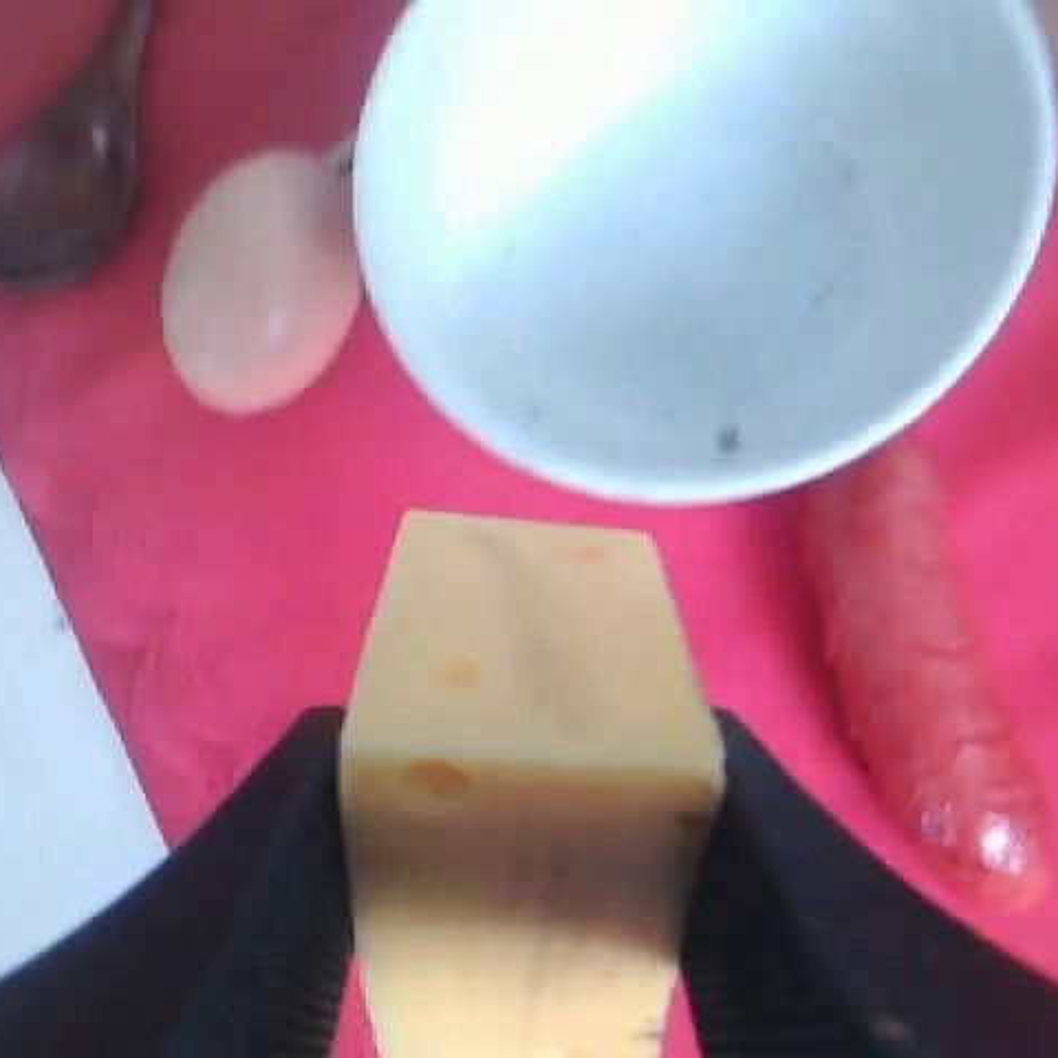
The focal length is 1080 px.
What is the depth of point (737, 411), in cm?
23.8
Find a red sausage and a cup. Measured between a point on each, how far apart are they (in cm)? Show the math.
Red sausage: pixel (924, 717), depth: about 20.4 cm
Cup: pixel (688, 243), depth: about 25.0 cm
Difference across the image: about 10.5 cm
Depth difference = 25.0 - 20.4 = 4.6 cm
Distance = sqrt(difference across the image^2 + depth difference^2) = sqrt(10.5^2 + 4.6^2) = 11.5 cm
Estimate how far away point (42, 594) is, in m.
0.271
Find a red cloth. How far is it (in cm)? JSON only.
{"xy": [214, 549], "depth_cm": 26.0}
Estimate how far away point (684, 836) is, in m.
0.097
